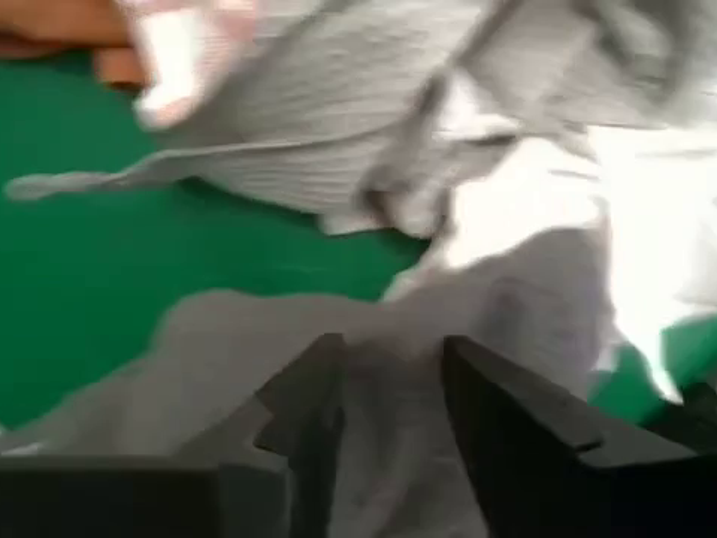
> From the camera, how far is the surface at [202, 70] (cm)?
15.6 cm
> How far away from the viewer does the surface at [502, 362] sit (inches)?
3.5 in
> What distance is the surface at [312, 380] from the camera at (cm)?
7.9 cm
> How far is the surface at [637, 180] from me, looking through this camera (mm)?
200 mm
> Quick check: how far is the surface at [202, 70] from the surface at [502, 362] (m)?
0.131 m
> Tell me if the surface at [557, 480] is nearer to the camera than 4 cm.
No
